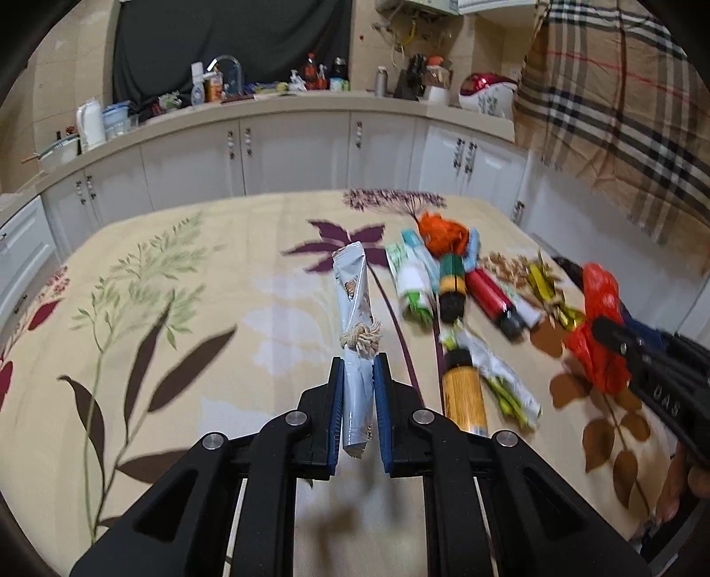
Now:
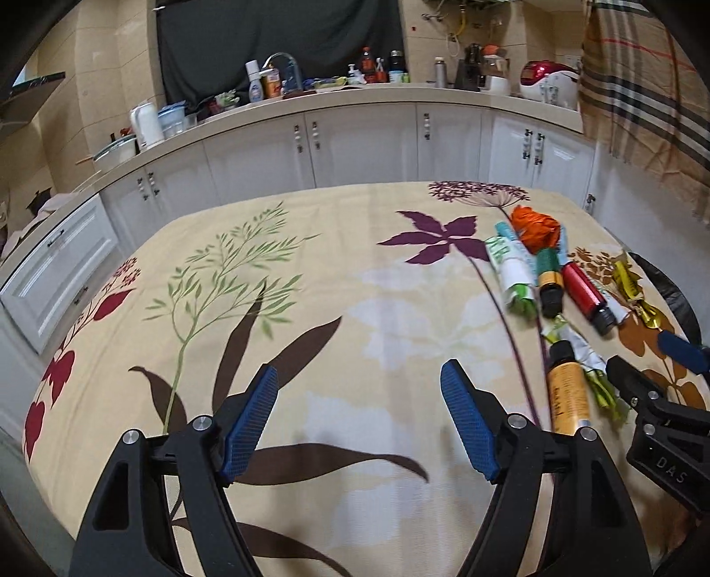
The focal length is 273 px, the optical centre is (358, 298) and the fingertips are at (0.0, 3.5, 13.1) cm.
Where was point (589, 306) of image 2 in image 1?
[495, 311]
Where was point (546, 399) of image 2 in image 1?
[440, 404]
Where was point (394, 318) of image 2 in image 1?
[286, 326]
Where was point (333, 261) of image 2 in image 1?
[237, 270]
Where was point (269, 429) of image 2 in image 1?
[167, 434]
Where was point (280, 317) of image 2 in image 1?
[183, 327]
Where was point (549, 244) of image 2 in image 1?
[456, 250]
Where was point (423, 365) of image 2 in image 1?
[309, 370]
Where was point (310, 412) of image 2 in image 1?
[203, 416]
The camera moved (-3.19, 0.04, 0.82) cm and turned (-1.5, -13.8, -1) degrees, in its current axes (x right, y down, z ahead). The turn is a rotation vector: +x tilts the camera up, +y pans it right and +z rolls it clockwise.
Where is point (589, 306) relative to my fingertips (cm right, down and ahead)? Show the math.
Match in image 1: (495, 311)
Lens distortion: too large to triangulate
Depth ~ 16.2 cm
Right of the camera ~ 18.8 cm
Down from the camera ~ 0.7 cm
Offset = (right, down, depth) - fingertips = (18.8, 0.7, 16.2) - (0.0, 3.5, 13.1) = (18.8, -2.8, 3.1) cm
Is that point where the fingertips would close? no
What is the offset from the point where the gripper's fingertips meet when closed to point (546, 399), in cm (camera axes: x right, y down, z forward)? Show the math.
Match in image 1: (440, 404)
Lens distortion: too large to triangulate
Depth ~ 13.1 cm
Right of the camera ~ 11.7 cm
Down from the camera ~ 6.3 cm
Offset = (right, down, depth) - fingertips = (11.7, 6.3, 13.1) - (0.0, 3.5, 13.1) = (11.7, 2.8, 0.0) cm
Is that point where the fingertips would close? no
